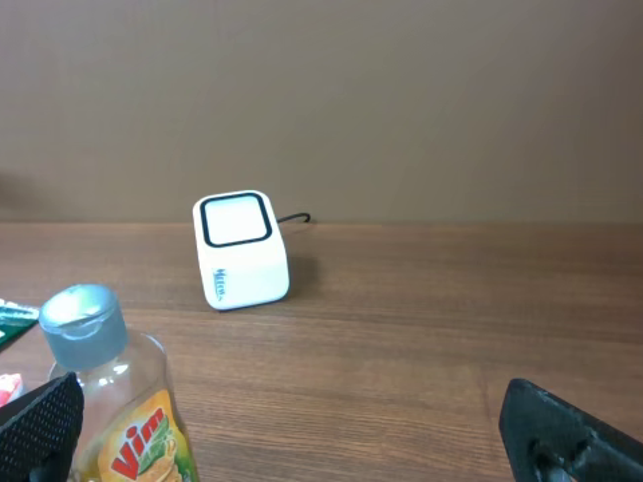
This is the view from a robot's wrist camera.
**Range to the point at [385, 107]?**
55.8 cm

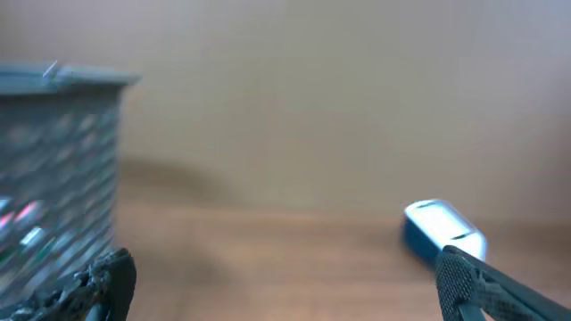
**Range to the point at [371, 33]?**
56.1 cm

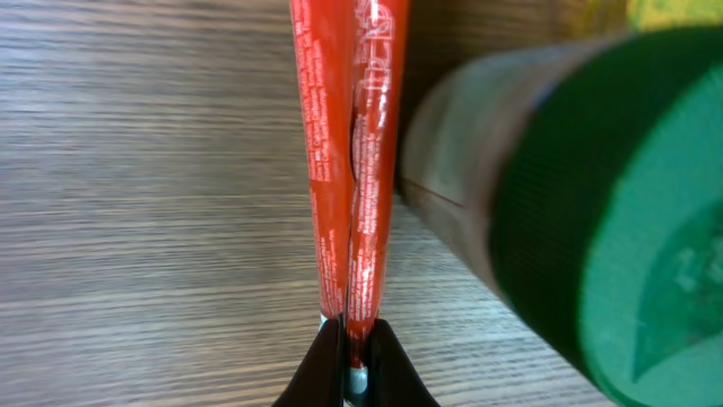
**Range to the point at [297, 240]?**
12.9 cm

